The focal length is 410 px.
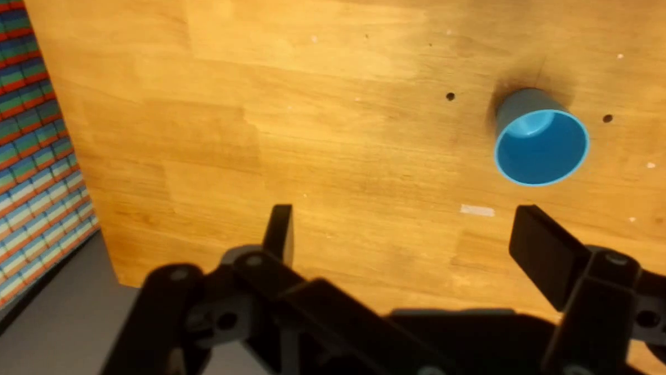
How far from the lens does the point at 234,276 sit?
0.363ft

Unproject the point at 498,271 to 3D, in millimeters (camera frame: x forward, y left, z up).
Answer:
(560, -227, -116)

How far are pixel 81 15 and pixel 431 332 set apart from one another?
1.928 ft

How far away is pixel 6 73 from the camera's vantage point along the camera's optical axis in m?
0.757

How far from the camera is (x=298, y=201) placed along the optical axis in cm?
58.0

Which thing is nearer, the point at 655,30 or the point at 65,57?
the point at 655,30

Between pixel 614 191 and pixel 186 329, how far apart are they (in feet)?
1.659

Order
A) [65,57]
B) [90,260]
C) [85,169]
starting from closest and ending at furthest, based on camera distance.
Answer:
1. [65,57]
2. [85,169]
3. [90,260]

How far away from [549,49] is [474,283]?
328mm

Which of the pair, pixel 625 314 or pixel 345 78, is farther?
pixel 345 78

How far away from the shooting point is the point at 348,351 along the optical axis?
0.077 metres

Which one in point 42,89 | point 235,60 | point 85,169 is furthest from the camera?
point 42,89

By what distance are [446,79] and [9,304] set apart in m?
1.129

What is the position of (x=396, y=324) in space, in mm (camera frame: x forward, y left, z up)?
(85, -13, -29)

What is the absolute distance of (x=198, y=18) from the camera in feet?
1.548

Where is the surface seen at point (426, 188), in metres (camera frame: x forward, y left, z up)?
(0.517, -0.119, -0.001)

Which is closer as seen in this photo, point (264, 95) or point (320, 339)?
point (320, 339)

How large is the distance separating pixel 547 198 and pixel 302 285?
46.6 centimetres

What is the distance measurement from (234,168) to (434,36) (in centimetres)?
31.7

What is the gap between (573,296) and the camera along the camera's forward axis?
93 millimetres

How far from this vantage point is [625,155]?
1.423 ft

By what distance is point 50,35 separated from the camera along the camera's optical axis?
1.745ft

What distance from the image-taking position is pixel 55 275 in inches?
42.24
